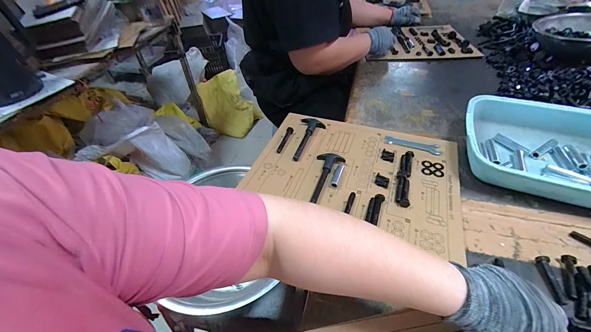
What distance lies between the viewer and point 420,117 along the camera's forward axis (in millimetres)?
645

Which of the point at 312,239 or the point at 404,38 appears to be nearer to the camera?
the point at 312,239

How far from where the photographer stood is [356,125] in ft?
2.04

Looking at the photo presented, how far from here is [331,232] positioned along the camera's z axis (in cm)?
23.4

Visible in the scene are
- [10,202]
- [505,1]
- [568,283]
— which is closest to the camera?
[10,202]

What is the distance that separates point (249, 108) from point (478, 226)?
1745 millimetres

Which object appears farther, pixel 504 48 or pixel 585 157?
pixel 504 48

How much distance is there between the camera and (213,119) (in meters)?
2.00

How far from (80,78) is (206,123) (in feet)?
3.36

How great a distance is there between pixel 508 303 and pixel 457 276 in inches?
1.82

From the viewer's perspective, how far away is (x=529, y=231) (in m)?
0.41

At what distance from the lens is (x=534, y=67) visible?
0.75m

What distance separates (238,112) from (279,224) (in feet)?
6.07

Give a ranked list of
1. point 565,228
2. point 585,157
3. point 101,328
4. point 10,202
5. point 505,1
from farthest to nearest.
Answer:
point 505,1 > point 585,157 > point 565,228 > point 101,328 > point 10,202

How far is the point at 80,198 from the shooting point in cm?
15.4

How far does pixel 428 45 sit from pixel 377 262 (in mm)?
997

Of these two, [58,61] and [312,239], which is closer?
[312,239]

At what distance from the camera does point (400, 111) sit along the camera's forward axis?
0.67m

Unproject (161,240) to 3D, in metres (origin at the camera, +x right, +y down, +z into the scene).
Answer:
(-0.091, 0.050, 0.177)

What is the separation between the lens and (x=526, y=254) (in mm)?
385

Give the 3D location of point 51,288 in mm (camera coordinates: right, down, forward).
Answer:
(-125, 63, 135)

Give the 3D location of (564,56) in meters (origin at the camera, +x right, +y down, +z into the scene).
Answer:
(0.750, -0.305, 0.731)

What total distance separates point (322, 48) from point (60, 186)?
675mm
